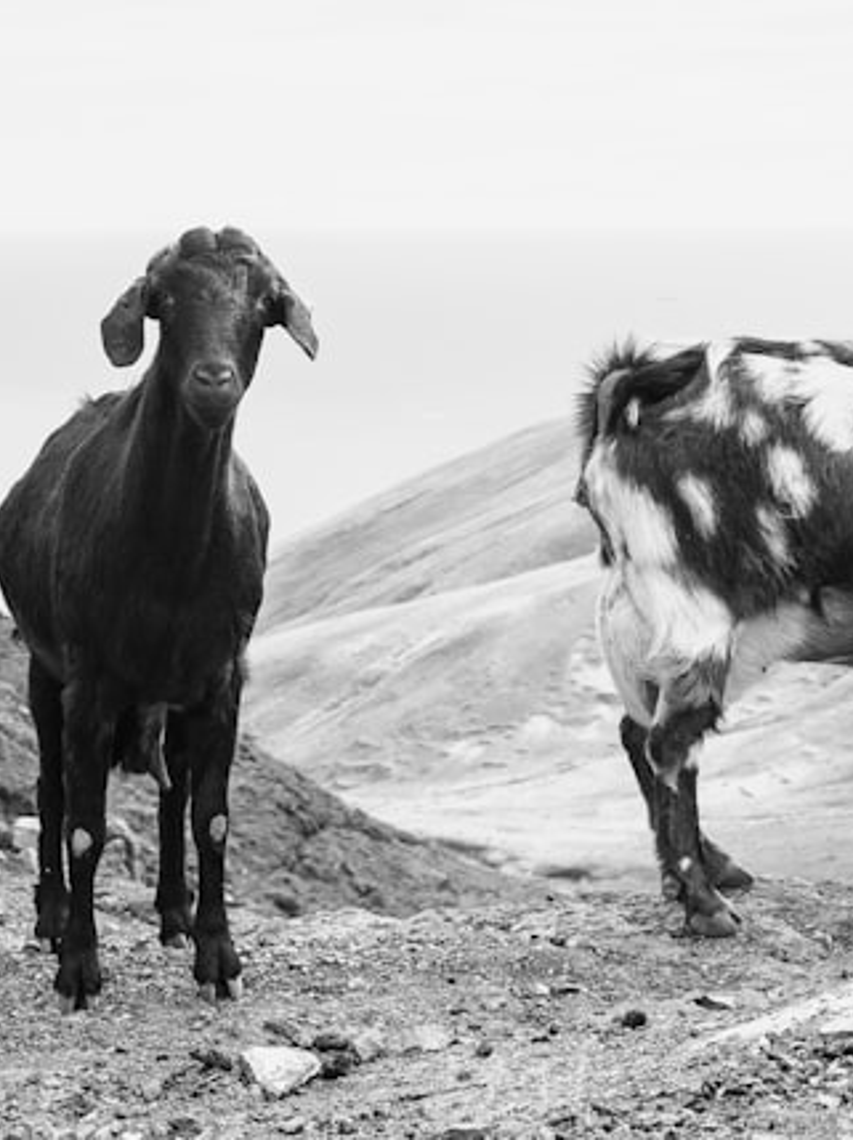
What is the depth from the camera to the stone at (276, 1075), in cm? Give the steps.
Edges: (241, 1064), (323, 1064)
Physical span across the view ≈ 29.7 cm
Span in the image = 323 − 241 = 82 px
Focal length ≈ 2880 px
Distance = focal length × physical span / span in the image = 2880 × 29.7 / 82 = 1043.1 cm
